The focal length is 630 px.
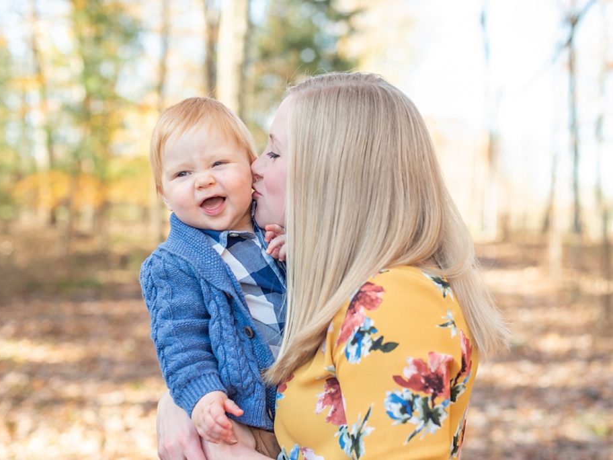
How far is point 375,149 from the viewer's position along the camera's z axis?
1558mm

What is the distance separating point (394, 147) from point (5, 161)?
19865 millimetres

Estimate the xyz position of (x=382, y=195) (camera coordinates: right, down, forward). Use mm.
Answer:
(188, -85, 1549)

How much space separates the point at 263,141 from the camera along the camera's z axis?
35.3 ft

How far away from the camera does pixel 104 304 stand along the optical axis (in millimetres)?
11278

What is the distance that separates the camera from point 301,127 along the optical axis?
1626 mm

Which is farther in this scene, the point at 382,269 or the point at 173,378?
the point at 173,378

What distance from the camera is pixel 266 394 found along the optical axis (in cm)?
177

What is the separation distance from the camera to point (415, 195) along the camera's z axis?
5.15 feet

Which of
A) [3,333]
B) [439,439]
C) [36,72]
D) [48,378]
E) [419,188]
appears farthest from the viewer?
[36,72]

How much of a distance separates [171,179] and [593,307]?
34.1ft

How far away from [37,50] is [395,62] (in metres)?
14.5

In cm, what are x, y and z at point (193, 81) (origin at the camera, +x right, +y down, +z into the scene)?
(-390, -511, 2173)

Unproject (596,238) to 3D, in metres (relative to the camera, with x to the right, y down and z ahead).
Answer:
(9.39, 0.27, 20.27)

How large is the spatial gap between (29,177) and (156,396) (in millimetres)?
9084

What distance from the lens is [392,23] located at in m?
24.5

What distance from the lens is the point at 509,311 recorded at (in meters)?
11.4

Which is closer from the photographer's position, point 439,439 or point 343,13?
point 439,439

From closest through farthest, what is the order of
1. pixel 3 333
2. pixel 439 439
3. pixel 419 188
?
pixel 439 439 → pixel 419 188 → pixel 3 333

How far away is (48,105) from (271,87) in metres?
5.45

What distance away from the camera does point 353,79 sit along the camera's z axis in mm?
1698

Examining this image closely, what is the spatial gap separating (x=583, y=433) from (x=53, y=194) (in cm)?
1192

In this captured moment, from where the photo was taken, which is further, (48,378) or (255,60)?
(255,60)
